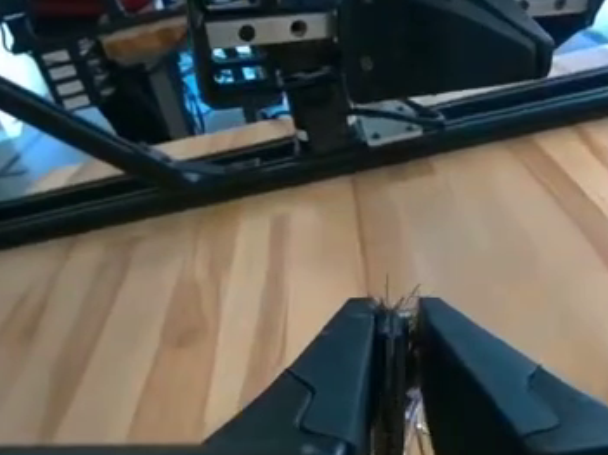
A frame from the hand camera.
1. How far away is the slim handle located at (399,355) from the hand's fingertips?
Around 1.3 cm, I'd say.
